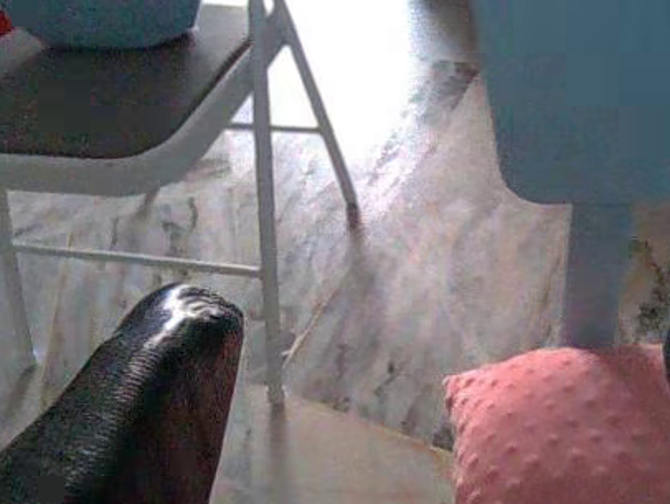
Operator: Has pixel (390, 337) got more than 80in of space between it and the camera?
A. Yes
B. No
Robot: B.
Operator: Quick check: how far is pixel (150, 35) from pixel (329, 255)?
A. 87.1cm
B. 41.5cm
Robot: B.
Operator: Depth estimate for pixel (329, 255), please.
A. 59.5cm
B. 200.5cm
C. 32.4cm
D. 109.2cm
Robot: D.
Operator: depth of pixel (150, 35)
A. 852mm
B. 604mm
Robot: A.
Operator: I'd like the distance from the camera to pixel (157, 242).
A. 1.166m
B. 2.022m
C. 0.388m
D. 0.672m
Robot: A.
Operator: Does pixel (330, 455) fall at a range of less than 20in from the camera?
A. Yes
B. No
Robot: B.
